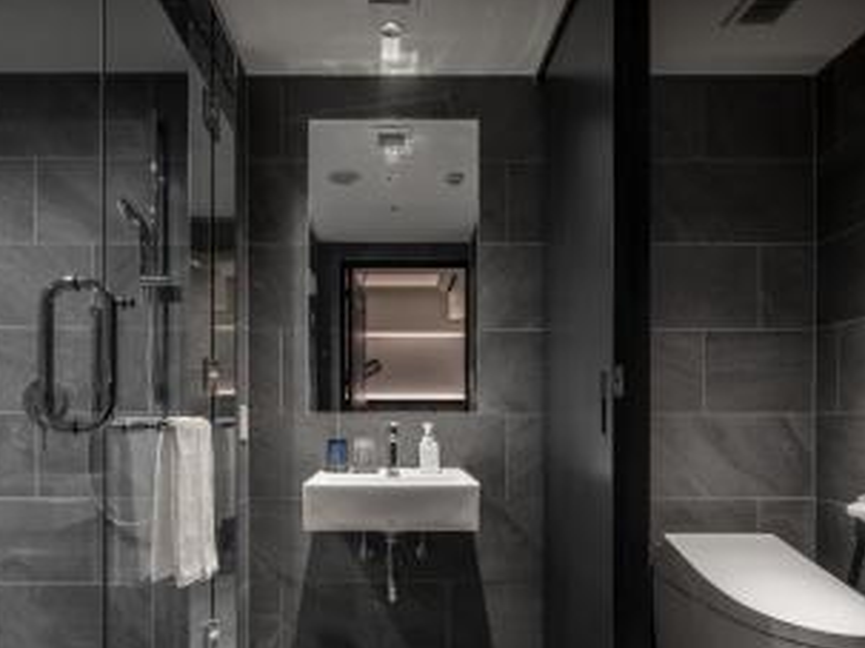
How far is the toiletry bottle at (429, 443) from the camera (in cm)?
305.9
